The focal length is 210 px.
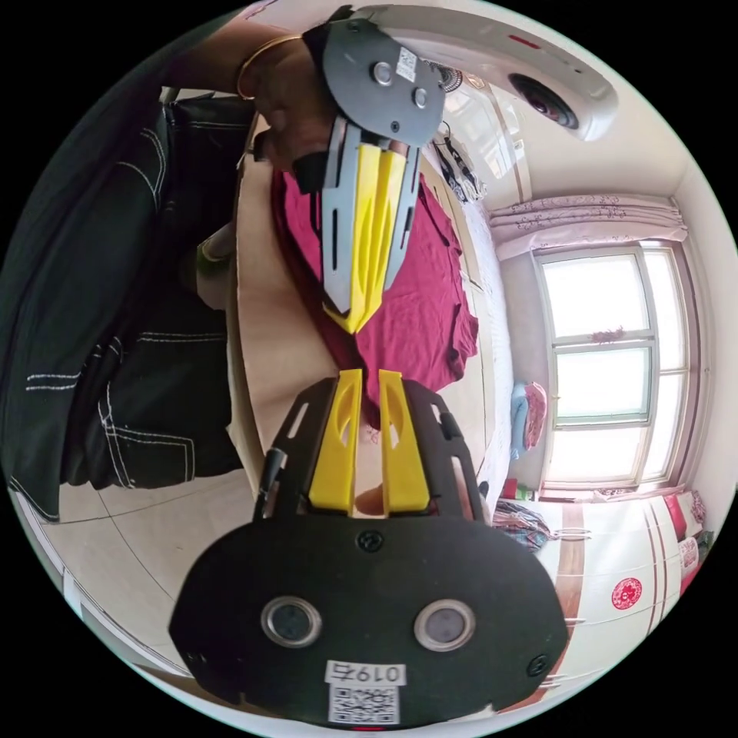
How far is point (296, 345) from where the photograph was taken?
19.6cm

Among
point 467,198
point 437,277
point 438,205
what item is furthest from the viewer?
point 467,198

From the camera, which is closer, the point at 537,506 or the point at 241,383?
the point at 241,383

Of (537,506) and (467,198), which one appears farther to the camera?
(537,506)

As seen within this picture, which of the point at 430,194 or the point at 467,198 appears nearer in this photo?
the point at 430,194

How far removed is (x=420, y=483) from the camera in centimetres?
6.3

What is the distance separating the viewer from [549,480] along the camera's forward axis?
7.590 feet

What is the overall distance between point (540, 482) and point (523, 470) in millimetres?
323

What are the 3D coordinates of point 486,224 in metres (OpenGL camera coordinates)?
(1.209, 1.527, -1.722)

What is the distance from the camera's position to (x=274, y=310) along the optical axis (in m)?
0.180

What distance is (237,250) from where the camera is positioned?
15.2cm

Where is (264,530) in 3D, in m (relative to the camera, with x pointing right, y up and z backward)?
(-0.028, -0.042, -0.044)

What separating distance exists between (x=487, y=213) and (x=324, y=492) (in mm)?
2894

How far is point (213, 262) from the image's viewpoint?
0.630 metres

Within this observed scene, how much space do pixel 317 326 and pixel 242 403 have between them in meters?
0.105

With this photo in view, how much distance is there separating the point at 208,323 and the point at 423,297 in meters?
0.344

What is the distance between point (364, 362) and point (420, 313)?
0.573ft

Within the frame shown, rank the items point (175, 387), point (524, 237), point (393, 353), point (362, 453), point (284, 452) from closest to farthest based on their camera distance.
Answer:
point (284, 452)
point (175, 387)
point (362, 453)
point (393, 353)
point (524, 237)

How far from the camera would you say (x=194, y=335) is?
6.29 inches

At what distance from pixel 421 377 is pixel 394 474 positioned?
0.299 metres

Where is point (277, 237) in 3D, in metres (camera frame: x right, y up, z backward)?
(-0.091, 0.135, -0.180)

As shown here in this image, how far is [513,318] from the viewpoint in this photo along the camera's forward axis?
2.234 metres

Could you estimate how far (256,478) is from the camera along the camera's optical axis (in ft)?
0.511
